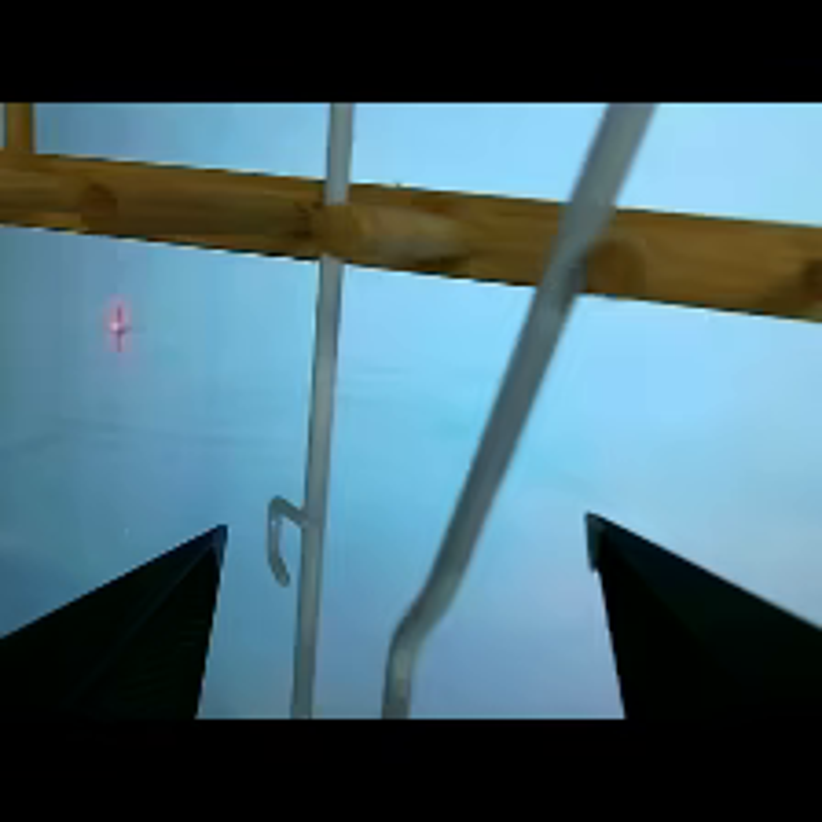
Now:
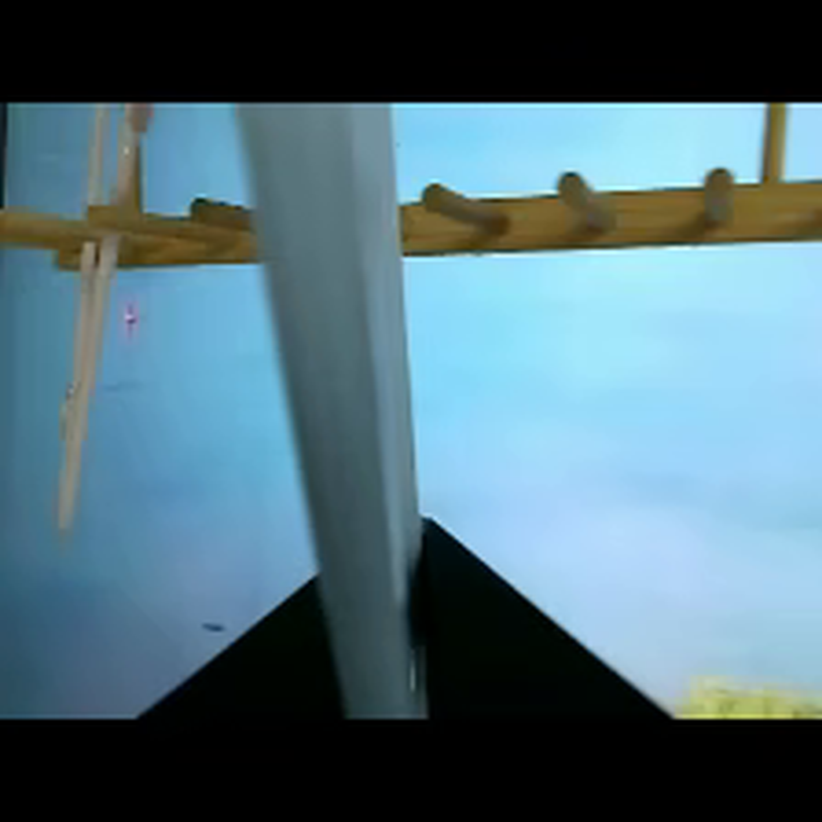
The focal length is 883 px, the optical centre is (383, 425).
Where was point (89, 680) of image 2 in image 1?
out of view
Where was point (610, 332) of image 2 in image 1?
[704, 399]
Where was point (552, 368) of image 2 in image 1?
[605, 450]
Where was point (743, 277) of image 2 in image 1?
out of view
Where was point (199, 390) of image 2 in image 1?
[70, 448]
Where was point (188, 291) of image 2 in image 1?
[48, 301]
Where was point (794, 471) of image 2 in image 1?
out of view
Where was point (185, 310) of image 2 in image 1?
[44, 328]
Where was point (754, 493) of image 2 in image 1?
out of view
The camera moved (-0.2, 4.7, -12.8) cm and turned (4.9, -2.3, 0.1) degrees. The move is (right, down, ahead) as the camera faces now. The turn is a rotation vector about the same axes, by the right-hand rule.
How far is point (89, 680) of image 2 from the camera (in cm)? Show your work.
In image 1: out of view, so can't triangulate
Depth ~ 44.3 cm
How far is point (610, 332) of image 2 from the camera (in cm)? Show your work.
In image 1: (704, 399)
Lens distortion: small
Without the rotation = (704, 399) rotated by (-4.9, 2.3, -0.1) degrees = (745, 474)
Disparity in y = 474 - 332 = 142 px
Pixels from centre = 474 - 425 = 49 px
Depth = (focal length * move down - pixels from centre * move ahead) / disparity = (883 * 4.7 - 49 * (-12.8)) / 142 = (4150.1 - (-627.2)) / 142 = 4777.3 / 142 = 33.6 cm
